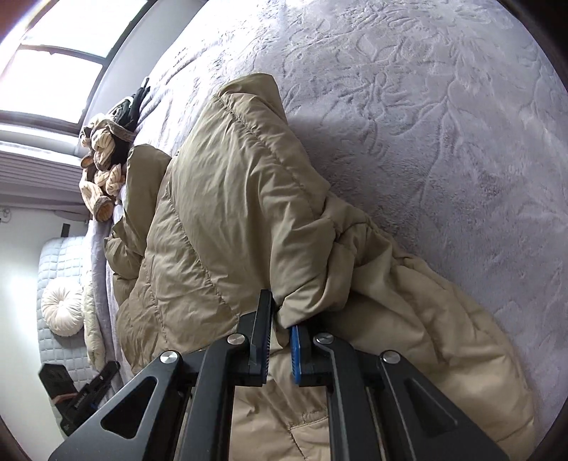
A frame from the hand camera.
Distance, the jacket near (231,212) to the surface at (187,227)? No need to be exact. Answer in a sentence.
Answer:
distance from the jacket near (231,212) to the surface at (187,227) is roughly 5 cm
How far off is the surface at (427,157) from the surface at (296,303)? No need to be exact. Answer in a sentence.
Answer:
Going straight from the surface at (296,303) to the surface at (427,157) covers 10 cm.
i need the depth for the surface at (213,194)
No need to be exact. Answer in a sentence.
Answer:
Measured from the camera, the surface at (213,194) is 12 cm away.
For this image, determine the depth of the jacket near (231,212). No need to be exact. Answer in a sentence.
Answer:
The jacket near (231,212) appears at a camera distance of 11 cm.
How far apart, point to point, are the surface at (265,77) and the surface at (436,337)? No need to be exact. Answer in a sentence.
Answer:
In the real scene, the surface at (265,77) and the surface at (436,337) are separated by 19 cm, point to point.
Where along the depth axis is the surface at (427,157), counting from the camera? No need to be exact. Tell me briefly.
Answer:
The depth of the surface at (427,157) is 9 cm.
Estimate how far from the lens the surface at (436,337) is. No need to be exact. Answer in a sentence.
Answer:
Along the camera's viewing axis, the surface at (436,337) is 7 cm out.
